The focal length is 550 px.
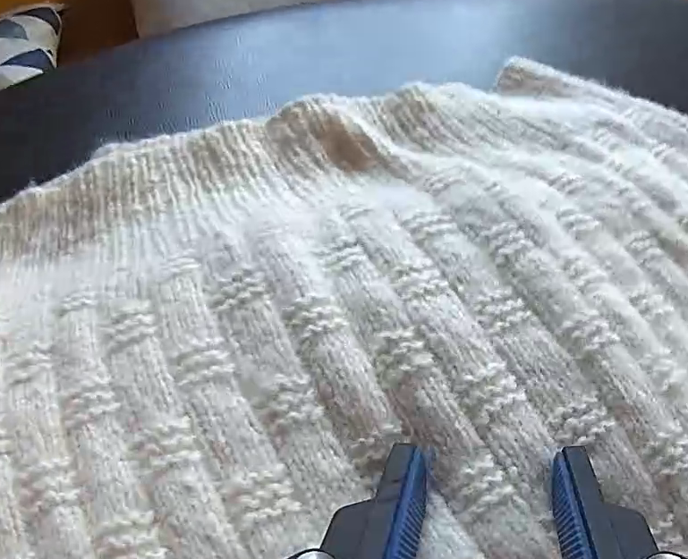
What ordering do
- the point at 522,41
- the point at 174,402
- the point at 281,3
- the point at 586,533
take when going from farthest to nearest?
the point at 281,3
the point at 522,41
the point at 174,402
the point at 586,533

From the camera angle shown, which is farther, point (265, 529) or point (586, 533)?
point (265, 529)

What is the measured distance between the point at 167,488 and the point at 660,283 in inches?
6.10

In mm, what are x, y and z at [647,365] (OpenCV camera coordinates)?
(82, 23, 131)

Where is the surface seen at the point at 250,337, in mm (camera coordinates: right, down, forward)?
(-26, 15, 149)

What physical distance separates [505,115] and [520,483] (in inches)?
6.06

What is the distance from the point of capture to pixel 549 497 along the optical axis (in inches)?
4.41

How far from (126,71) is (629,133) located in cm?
27.6

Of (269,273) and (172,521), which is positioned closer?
(172,521)

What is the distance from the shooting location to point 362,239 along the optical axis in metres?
0.167

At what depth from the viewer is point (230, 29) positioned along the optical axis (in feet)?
1.062

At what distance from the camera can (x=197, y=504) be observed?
0.122 m

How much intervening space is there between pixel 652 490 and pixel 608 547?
0.045 meters

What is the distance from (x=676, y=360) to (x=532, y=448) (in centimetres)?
5.3

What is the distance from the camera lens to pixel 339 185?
0.191 meters

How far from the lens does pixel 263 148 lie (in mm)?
207

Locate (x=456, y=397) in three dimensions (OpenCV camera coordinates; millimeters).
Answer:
(27, 29, 130)

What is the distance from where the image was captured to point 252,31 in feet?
1.052

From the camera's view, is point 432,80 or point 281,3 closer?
point 432,80

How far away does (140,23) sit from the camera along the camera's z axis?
0.605 metres

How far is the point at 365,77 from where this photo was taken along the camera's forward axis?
285 mm

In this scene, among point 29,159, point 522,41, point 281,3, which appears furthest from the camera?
point 281,3
